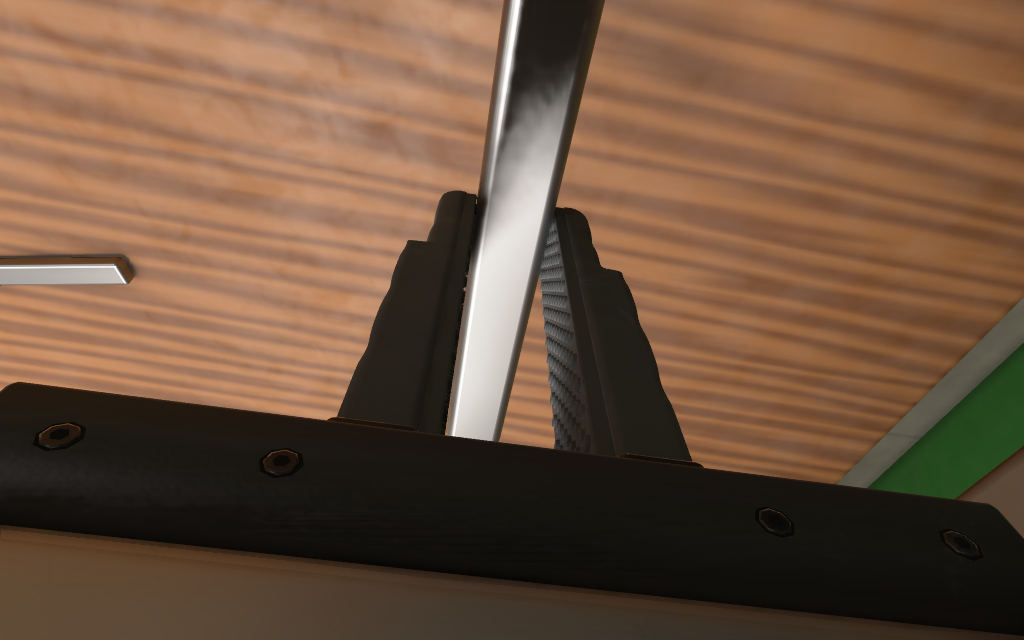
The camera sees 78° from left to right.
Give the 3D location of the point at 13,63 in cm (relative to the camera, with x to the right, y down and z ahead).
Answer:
(-32.2, -16.6, 40.7)

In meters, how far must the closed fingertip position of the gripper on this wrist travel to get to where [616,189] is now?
0.264

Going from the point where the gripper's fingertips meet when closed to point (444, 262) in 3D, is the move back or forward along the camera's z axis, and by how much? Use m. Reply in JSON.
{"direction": "back", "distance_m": 0.058}

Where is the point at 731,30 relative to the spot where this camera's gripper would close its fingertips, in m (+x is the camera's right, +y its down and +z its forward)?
(0.130, -0.143, 0.165)

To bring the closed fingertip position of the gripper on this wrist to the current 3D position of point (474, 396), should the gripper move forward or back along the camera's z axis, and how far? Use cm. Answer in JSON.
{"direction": "forward", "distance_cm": 4.6}

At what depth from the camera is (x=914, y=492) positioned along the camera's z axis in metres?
2.039

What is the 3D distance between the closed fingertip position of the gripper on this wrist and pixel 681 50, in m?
0.243

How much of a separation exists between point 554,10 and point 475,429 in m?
0.171

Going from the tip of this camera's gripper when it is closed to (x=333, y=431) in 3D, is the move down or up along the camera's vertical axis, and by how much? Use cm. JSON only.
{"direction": "down", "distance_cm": 4.2}

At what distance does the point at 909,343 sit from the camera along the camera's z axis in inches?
21.45

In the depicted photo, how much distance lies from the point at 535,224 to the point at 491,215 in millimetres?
14

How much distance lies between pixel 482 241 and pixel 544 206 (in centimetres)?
2.3

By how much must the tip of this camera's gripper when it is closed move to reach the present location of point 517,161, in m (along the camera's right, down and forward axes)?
(0.002, -0.017, -0.029)

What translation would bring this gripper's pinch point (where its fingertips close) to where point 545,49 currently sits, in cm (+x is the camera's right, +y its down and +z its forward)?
(0.9, -3.9, -5.1)

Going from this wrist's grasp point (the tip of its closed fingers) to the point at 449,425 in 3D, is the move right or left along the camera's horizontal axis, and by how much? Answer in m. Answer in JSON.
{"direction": "left", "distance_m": 0.026}

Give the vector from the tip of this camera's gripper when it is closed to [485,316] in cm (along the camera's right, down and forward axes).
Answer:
(-0.8, 2.7, 1.4)

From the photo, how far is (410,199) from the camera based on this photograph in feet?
1.527

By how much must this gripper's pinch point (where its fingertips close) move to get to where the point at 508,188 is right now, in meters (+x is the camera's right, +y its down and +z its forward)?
(0.000, -0.010, -0.023)

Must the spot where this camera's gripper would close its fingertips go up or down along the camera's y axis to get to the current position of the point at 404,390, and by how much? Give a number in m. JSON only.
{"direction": "down", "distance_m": 0.040}

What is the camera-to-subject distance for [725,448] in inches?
26.27
